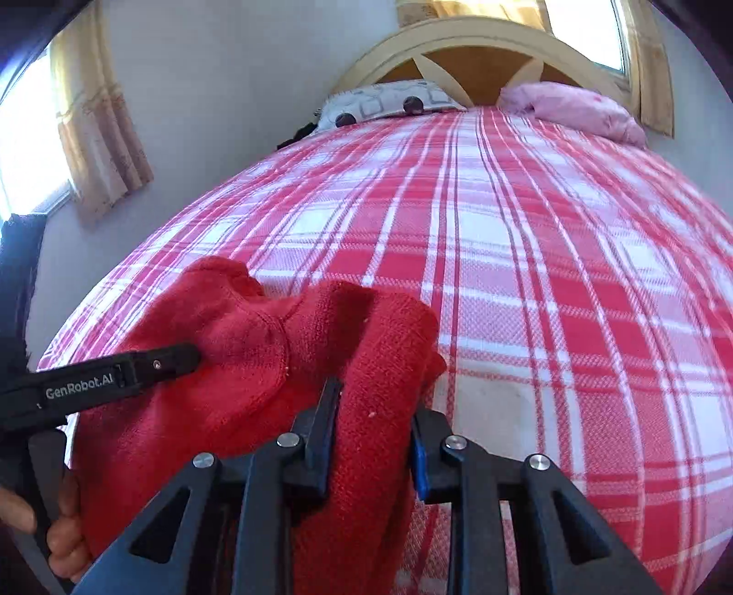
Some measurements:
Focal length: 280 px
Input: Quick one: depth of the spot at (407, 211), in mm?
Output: It's 251 mm away.
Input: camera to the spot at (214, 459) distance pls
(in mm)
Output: I'd estimate 62 mm.
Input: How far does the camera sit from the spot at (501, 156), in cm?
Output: Roughly 37.6 cm.
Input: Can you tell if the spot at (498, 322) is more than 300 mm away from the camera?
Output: no
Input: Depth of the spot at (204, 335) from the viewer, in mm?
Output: Roughly 144 mm from the viewpoint.
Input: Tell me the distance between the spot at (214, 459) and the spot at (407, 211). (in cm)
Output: Looks like 24.7 cm.
